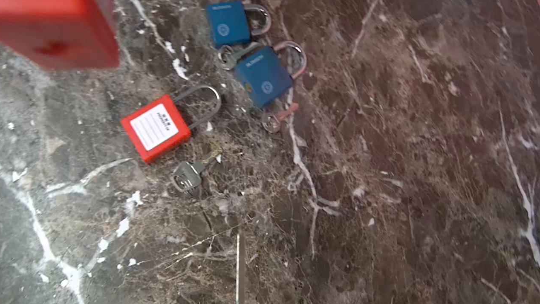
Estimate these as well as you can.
What's the actual width across the white label seen at x=153, y=125? Answer in millimetres. Format: JSON
=> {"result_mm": 31}
The white label seen at x=153, y=125 — depth? Answer in millimetres. Format: JSON
=> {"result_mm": 241}
How far from the camera would you say the key seen at x=187, y=172 is? Answer in millimetres. Format: JSON
=> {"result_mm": 259}
